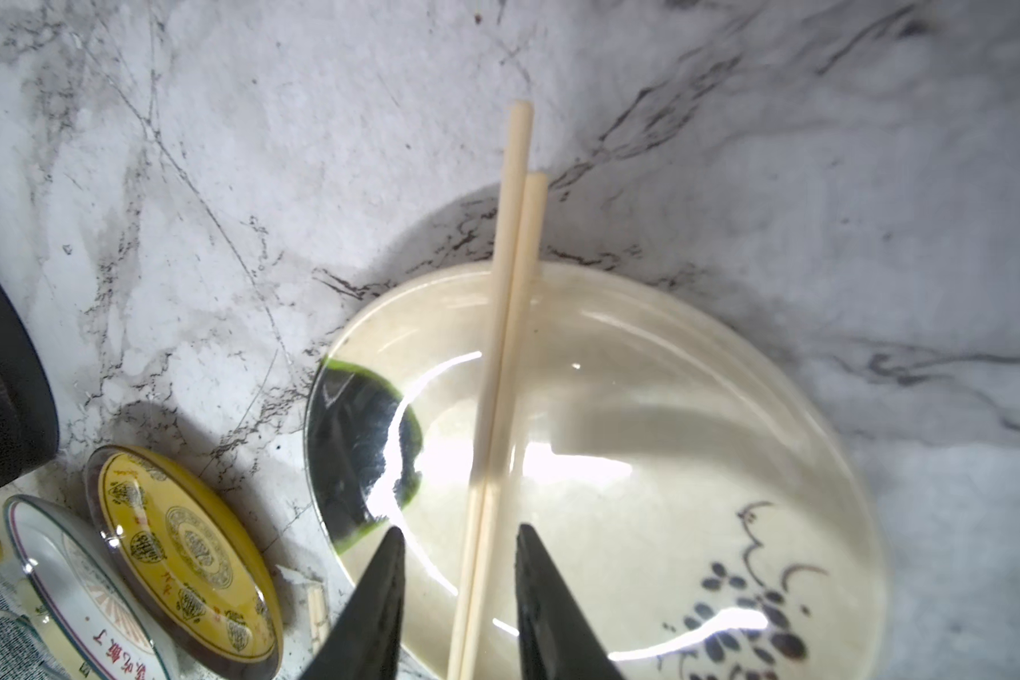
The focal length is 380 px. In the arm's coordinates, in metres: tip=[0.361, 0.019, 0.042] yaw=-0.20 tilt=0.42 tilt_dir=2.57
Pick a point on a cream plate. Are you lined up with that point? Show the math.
Cream plate: pixel (697, 417)
Where the gripper would land: (491, 492)
Offset right in the image ≈ 0.048 m
Offset up in the image ≈ 0.033 m
Image right, in the arm's axes = (cos(yaw), sin(yaw)) = (cos(-0.20), sin(-0.20)) = (0.980, -0.199)
Image up, in the arm's axes = (-sin(yaw), cos(yaw)) = (0.199, 0.980)
Move = offset right × image right + offset up × image up = 0.048 × (0.980, -0.199) + 0.033 × (0.199, 0.980) = (0.054, 0.023) m
Target = tip + move = (0.361, 0.019) + (0.054, 0.023) = (0.415, 0.042) m
Length of the move = √(0.054² + 0.023²) = 0.059 m
Lined up (within 0.02 m)? 0.059 ≥ 0.02, so no
